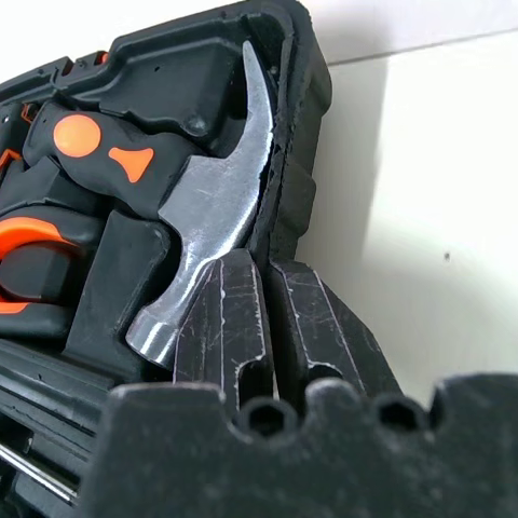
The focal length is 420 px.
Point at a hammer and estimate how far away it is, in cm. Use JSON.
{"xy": [204, 217], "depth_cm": 12.0}
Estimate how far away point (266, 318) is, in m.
0.071
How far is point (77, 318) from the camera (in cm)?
13.7
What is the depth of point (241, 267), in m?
0.090
